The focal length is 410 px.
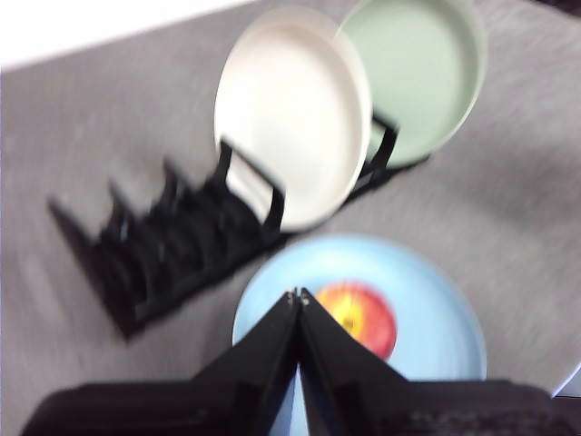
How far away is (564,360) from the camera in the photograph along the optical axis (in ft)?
1.152

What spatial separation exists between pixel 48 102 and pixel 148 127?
0.162 m

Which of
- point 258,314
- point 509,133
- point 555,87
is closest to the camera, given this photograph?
point 258,314

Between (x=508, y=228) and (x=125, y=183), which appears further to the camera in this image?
(x=125, y=183)

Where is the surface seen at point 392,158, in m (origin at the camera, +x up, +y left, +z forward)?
(0.067, -0.107, 0.461)

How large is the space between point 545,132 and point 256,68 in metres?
0.408

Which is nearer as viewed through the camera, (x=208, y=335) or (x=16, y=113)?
(x=208, y=335)

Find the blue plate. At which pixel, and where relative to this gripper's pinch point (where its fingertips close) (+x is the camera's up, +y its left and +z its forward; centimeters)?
(427, 318), offset (-6.1, -11.4, 23.0)

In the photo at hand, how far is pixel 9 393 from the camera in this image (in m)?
0.325

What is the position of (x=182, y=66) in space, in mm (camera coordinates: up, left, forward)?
(242, 182, 660)

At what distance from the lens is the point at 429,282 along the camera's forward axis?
1.244ft

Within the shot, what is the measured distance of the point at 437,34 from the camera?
0.453 meters

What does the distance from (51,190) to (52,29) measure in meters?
0.343

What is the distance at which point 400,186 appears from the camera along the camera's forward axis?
49.0 centimetres

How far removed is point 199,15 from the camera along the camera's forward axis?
78.4cm

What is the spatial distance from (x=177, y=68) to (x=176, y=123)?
0.471 feet

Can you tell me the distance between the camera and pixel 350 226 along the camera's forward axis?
0.448m

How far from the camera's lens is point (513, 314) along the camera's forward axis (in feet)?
1.246
